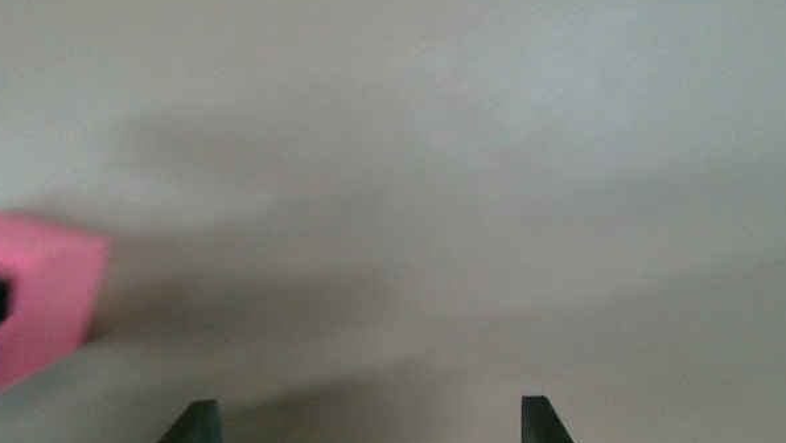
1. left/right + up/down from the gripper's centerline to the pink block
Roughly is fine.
left: 151 mm and up: 30 mm
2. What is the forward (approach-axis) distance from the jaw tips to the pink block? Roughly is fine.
73 mm
